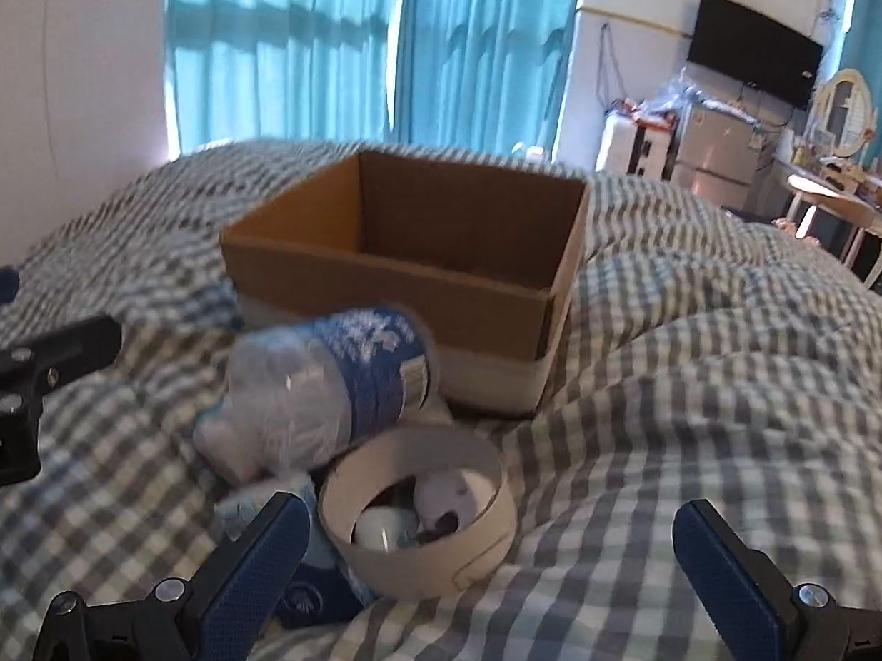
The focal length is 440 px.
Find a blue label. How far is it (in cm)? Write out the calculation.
Location: (376, 347)
Endpoints: (358, 309), (398, 420)
Size in the image = √((398 − 358)² + (420 − 309)²) = 118 px
Real size ≈ 5.5 cm
Depth = focal length × real size / size in the image = 440 × 5.5 / 118 = 20.5 cm
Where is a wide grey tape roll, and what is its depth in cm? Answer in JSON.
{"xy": [443, 567], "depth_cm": 14.8}
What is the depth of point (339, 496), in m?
0.190
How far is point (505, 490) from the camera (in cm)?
16.9
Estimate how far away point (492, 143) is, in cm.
224.5
